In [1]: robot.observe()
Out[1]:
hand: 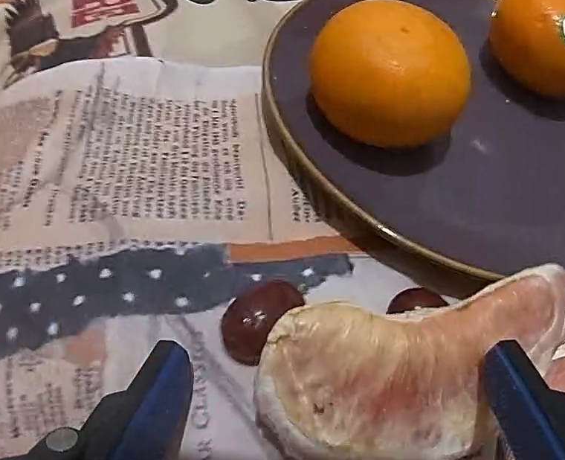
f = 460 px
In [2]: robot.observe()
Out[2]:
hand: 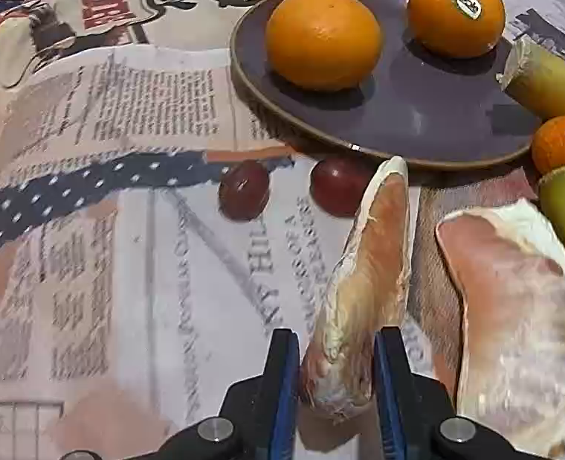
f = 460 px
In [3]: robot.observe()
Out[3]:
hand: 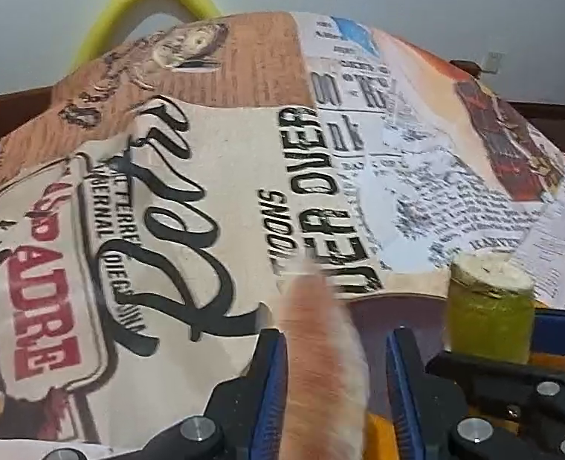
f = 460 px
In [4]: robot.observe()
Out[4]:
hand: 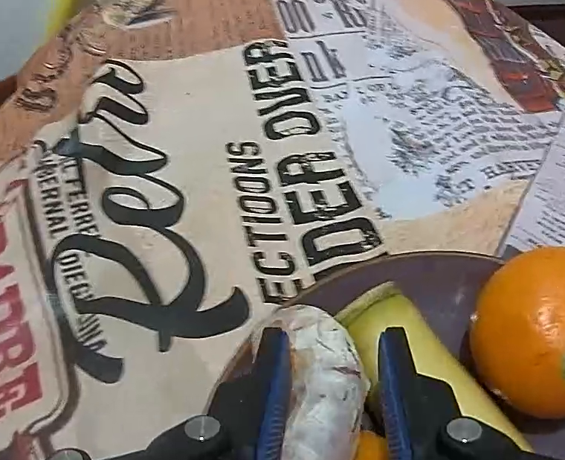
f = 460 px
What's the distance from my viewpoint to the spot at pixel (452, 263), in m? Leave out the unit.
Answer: 0.196
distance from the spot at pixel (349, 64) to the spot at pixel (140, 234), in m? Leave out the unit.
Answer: 0.225
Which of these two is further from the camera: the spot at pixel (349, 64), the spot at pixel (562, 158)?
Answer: spot at pixel (349, 64)
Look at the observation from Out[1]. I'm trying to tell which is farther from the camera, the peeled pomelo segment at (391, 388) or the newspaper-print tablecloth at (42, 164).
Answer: newspaper-print tablecloth
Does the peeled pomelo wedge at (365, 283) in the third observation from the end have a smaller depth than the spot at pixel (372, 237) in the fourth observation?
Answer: Yes.
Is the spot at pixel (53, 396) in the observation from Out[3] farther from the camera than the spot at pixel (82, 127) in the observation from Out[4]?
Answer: No.
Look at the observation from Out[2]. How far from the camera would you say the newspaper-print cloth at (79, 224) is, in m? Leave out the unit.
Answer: 0.175
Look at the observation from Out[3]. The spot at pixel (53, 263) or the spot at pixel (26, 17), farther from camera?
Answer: spot at pixel (26, 17)
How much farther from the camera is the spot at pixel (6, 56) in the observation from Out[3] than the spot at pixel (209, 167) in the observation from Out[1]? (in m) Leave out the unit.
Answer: 0.993
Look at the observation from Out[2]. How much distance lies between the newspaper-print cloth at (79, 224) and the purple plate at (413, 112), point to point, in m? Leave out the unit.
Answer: 0.182
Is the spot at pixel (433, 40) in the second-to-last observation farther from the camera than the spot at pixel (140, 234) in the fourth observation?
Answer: Yes.
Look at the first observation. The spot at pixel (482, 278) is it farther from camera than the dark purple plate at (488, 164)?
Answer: No.
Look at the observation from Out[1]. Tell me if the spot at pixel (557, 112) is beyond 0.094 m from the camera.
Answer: Yes.
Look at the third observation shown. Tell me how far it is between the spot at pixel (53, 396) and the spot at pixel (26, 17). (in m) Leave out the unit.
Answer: 1.332
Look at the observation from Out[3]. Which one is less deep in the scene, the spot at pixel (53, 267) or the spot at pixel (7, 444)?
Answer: spot at pixel (7, 444)
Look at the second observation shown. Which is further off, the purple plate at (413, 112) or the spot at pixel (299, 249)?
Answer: purple plate at (413, 112)
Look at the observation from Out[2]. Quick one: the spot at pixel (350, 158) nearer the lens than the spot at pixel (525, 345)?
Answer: No.
